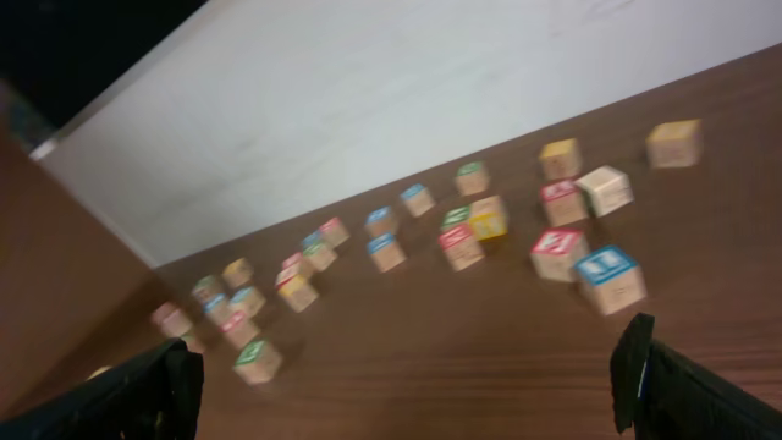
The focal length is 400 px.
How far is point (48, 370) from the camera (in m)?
0.813
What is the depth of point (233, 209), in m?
0.853
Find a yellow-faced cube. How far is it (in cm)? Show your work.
Position in the image: (560, 158)
Opposite edges: (542, 164), (580, 155)
Span in pixels = √((580 − 542)² + (164 − 155)²) = 39 px
Actual span ≈ 4.3 cm
Distance = focal length × actual span / span in pixels = 400 × 4.3 / 39 = 44.1 cm
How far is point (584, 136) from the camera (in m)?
0.496
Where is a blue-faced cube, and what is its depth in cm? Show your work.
Position in the image: (609, 270)
Opposite edges: (597, 251), (624, 305)
Span in pixels = √((624 − 597)² + (305 − 251)²) = 60 px
Actual span ≈ 4.1 cm
Distance = focal length × actual span / span in pixels = 400 × 4.1 / 60 = 27.3 cm
